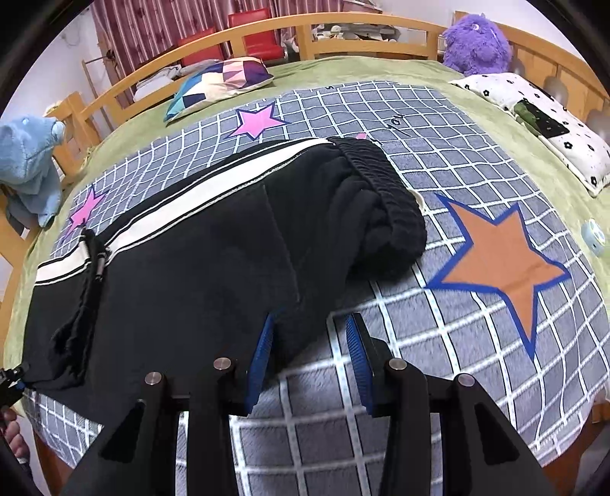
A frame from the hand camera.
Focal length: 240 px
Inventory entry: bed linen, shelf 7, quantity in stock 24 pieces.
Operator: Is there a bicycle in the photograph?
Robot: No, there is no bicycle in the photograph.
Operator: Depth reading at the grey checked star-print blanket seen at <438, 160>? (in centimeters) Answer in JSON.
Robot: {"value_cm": 27.4}
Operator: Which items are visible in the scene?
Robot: The scene contains a dark garment with white stripes, a bed with wooden rails, a checked cover with stars, cushions, plush toys, red chairs, a curtain and black gripper jaws.
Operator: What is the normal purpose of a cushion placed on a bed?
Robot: Supporting the head or body
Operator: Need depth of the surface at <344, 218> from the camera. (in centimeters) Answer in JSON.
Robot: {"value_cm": 16.3}
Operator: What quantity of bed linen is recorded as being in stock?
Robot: 24 pieces
